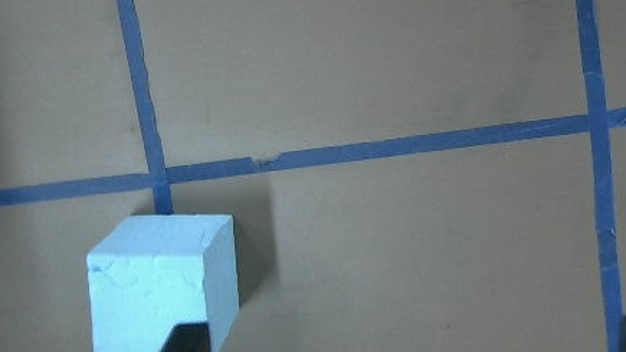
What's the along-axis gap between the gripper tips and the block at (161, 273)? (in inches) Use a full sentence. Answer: The approach-axis offset between the TCP and the block at (161, 273) is 6 in.
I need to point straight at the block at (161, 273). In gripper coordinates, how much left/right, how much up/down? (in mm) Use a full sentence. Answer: The alignment correction needed for the block at (161, 273) in the gripper frame is 109 mm left and 48 mm down.
